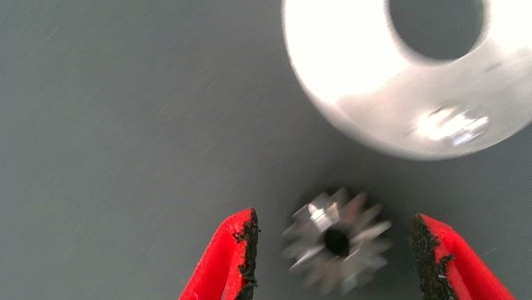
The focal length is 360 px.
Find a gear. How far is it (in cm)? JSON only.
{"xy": [336, 246], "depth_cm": 17.1}
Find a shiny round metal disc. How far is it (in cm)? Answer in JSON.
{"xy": [408, 105], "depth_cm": 16.6}
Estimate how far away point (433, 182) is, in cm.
17.2
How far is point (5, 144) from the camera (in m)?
0.167
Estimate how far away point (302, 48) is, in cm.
16.4
